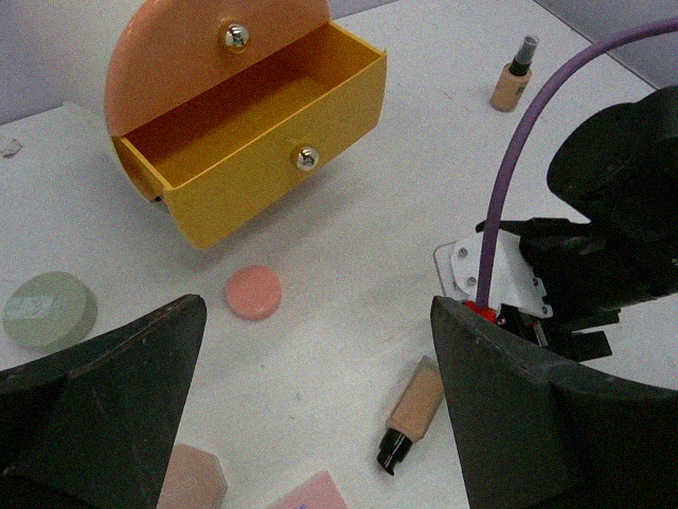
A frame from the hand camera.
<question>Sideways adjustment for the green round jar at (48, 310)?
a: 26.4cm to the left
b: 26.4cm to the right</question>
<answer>a</answer>
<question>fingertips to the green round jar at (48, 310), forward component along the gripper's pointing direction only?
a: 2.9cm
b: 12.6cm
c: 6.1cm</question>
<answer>b</answer>
